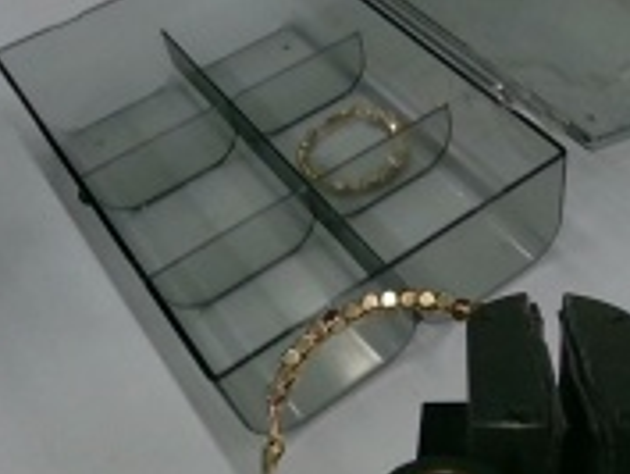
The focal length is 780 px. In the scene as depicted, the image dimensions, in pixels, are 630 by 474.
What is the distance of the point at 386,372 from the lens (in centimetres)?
24.3

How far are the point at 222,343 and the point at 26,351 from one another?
6.8 cm

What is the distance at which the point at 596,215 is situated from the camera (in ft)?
0.866

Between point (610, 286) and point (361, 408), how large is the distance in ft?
0.298

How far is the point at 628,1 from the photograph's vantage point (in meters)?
0.332

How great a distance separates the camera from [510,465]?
74mm

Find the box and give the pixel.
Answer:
(343, 351)

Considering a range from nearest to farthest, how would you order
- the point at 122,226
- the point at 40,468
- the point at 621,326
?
the point at 621,326, the point at 40,468, the point at 122,226

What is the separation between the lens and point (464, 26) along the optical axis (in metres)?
0.292

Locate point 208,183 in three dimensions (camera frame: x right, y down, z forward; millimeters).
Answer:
(-39, -20, 316)

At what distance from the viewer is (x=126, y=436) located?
25.1 centimetres

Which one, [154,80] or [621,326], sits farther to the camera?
[154,80]

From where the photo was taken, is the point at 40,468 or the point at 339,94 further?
the point at 339,94

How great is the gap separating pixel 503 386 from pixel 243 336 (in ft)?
0.618

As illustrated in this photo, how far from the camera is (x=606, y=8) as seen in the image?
33.2cm

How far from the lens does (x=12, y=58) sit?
322 mm

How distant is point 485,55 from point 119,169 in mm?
136

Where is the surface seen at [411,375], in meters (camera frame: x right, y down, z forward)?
(0.030, 0.044, 0.240)
